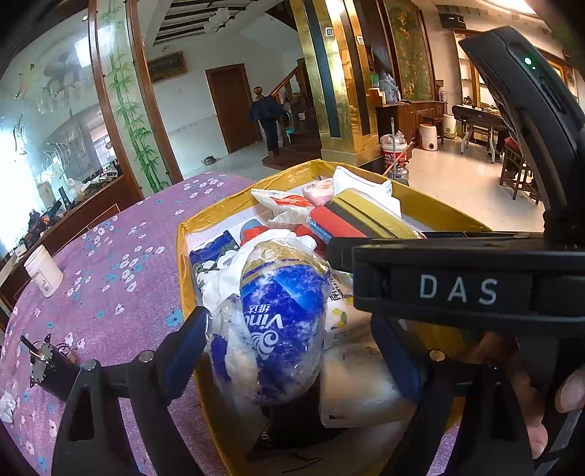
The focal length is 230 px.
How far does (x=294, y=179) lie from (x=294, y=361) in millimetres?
282

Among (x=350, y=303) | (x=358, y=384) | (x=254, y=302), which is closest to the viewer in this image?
(x=358, y=384)

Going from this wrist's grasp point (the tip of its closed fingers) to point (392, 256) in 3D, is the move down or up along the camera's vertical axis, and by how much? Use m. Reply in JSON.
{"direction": "up", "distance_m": 0.032}

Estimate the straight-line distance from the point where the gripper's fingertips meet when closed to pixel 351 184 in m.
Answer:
0.138

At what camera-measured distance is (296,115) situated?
3234 millimetres

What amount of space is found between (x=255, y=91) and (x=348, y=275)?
11.330 feet

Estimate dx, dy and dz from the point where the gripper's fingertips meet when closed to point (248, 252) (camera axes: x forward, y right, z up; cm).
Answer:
(4.3, -3.4, 3.0)

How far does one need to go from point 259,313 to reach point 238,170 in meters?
3.634

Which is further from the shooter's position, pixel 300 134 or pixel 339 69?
pixel 300 134

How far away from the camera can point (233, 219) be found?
0.983ft

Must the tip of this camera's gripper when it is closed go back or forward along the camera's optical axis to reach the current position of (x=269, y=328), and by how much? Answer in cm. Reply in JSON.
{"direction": "back", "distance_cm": 3.8}

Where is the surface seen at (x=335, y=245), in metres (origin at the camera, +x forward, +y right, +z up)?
(0.128, 0.025, 0.001)

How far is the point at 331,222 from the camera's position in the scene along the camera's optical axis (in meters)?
0.162

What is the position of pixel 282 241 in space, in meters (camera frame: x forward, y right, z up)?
(0.138, -0.006, 0.003)

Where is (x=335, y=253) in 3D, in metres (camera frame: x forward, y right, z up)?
(0.128, 0.025, -0.004)

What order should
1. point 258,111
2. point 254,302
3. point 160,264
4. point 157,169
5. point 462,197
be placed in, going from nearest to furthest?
point 254,302 < point 160,264 < point 157,169 < point 462,197 < point 258,111

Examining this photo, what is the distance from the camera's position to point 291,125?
10.841ft

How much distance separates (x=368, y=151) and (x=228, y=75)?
3992mm

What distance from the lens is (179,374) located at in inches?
2.69

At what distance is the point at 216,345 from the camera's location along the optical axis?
101 mm

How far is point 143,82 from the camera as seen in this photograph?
31.49 inches

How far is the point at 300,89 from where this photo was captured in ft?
9.849

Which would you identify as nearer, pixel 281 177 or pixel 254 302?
pixel 254 302

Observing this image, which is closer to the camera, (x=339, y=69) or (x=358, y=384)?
(x=358, y=384)

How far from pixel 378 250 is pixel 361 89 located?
2.216 metres

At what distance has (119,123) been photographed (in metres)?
0.842

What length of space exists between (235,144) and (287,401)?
5.292m
